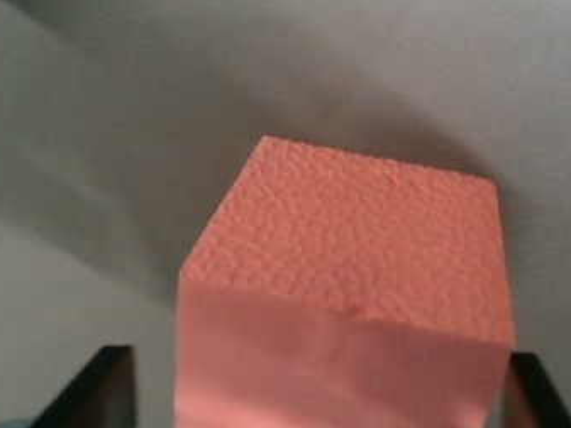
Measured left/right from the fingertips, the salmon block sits 0.8 centimeters right.
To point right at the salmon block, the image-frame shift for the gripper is up.
